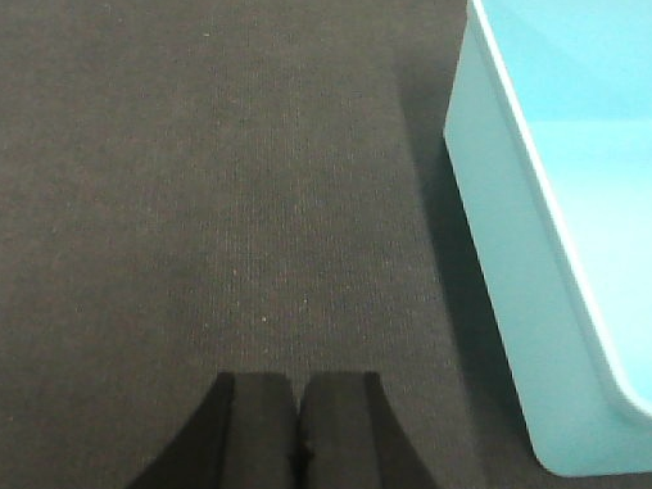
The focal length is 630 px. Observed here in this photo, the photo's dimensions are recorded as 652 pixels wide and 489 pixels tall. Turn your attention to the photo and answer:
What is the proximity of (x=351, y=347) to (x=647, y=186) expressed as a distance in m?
0.220

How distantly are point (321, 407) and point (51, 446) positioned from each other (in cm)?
22.4

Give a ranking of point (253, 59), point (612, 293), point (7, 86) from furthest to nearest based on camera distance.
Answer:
1. point (253, 59)
2. point (7, 86)
3. point (612, 293)

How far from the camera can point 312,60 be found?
1.446 feet

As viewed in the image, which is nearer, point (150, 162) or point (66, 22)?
point (150, 162)

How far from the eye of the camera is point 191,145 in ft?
1.262

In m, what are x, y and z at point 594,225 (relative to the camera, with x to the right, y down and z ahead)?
(0.156, -0.011, 0.382)

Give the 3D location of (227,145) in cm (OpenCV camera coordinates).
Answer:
(-6.0, -6.1, 38.8)

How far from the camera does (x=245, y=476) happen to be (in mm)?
84

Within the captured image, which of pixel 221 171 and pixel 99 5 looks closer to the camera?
pixel 221 171

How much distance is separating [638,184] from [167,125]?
0.293 m

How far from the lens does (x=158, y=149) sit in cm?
38.0

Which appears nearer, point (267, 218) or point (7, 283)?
point (7, 283)

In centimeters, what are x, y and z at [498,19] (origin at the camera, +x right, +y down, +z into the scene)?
(9.5, -12.4, 35.6)

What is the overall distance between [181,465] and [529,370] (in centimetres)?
24.1

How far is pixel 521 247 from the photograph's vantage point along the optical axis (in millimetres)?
296

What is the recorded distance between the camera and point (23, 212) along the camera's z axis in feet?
1.123

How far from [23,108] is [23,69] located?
3.6cm

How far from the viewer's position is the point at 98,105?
39.5cm

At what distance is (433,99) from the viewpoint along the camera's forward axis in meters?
0.432

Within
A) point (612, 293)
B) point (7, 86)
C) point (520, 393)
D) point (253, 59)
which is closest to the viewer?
point (520, 393)

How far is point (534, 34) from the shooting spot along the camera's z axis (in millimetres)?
368

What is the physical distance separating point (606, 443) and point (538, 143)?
0.212 m
